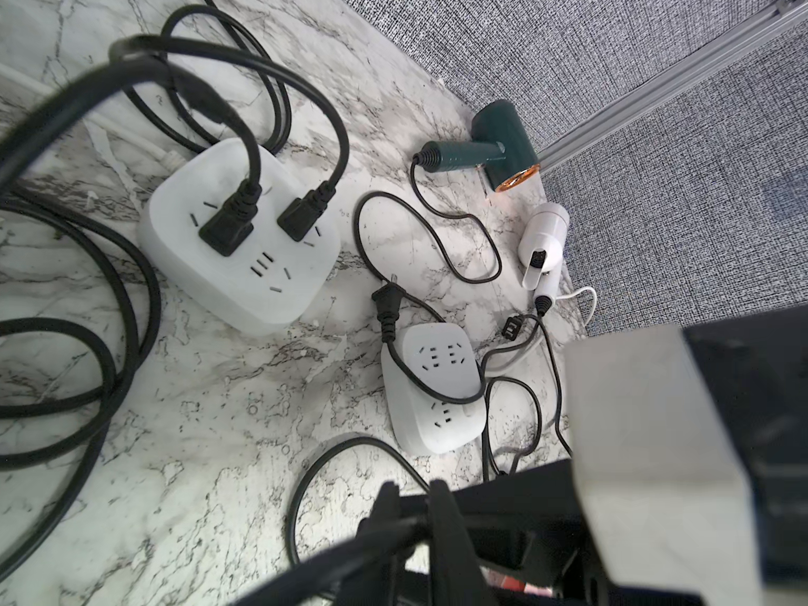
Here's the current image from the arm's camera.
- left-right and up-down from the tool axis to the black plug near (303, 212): left 62 mm and up 34 mm
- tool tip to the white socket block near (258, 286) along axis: 115 mm
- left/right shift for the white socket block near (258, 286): left 83 mm
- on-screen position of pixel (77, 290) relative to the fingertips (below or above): above
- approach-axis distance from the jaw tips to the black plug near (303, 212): 149 mm
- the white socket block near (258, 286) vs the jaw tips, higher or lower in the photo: higher
